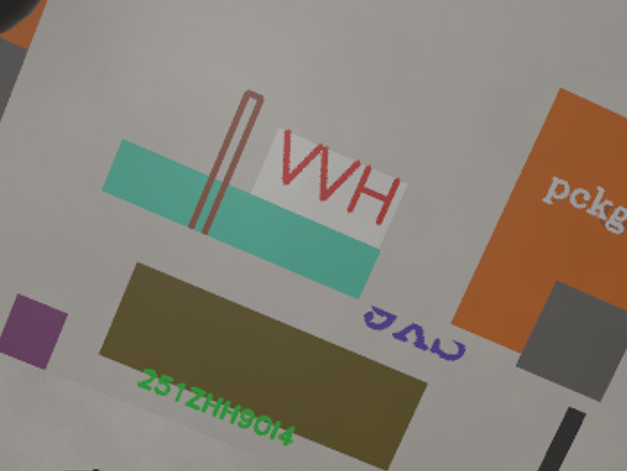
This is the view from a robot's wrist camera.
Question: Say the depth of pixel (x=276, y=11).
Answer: 24.8 cm

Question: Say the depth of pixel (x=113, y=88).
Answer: 25.4 cm

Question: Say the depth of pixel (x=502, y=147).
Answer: 25.3 cm

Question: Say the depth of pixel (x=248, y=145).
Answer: 25.6 cm

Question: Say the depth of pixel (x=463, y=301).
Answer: 26.2 cm

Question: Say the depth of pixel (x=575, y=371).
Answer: 26.5 cm

